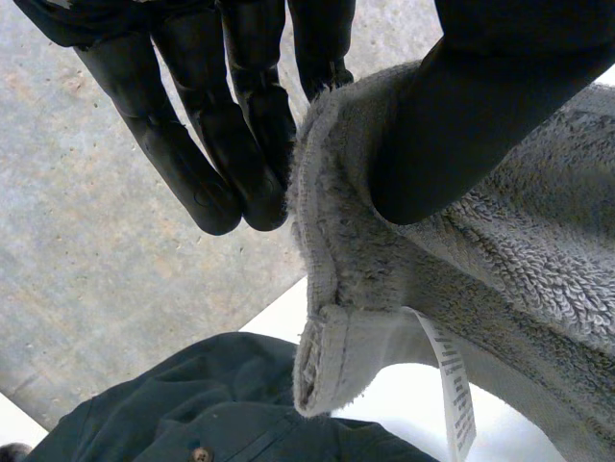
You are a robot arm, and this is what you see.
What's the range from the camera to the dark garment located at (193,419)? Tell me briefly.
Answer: Approximately 28.9 cm.
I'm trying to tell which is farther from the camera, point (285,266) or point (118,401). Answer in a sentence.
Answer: Point (285,266) is further away.
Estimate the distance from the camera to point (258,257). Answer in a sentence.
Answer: Its depth is about 59.0 cm.
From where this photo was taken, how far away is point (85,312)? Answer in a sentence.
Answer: Its depth is about 51.2 cm.
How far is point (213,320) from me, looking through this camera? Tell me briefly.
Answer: Roughly 57.7 cm from the viewpoint.
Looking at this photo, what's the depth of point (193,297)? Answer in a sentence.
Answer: The depth is 56.2 cm.
